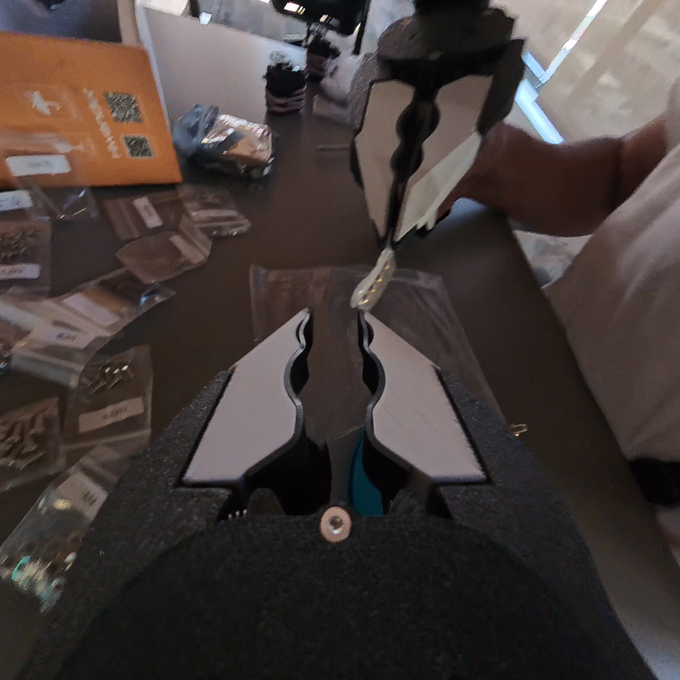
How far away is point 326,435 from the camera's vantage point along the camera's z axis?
0.182m

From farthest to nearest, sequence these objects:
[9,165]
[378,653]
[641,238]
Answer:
[641,238]
[9,165]
[378,653]

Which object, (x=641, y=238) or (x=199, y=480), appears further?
(x=641, y=238)

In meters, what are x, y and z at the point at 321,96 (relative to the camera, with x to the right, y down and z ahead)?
(-0.024, -0.315, 0.370)

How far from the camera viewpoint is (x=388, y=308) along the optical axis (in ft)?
0.790

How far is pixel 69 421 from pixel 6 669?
0.311 feet

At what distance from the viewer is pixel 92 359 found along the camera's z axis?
0.549 feet

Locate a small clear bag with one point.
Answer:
(373, 283)

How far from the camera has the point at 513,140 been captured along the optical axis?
272mm

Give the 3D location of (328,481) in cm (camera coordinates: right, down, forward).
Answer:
(-0.7, 8.4, 16.9)

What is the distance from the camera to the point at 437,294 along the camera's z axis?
26.2 centimetres

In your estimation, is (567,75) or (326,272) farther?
(567,75)

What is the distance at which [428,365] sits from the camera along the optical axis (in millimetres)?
97

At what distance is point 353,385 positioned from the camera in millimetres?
201

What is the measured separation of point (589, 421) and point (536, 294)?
5.15 inches

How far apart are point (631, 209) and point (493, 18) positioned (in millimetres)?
192

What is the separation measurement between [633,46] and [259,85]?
2433 millimetres

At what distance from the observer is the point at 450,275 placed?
27.9 cm
